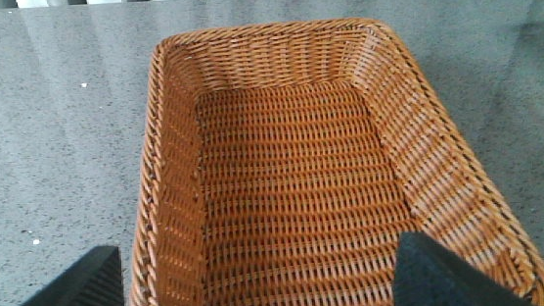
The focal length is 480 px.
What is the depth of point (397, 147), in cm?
42.0
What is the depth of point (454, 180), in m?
0.354
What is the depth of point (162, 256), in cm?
30.5
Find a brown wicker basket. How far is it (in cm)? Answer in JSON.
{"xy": [303, 143], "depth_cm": 44.2}
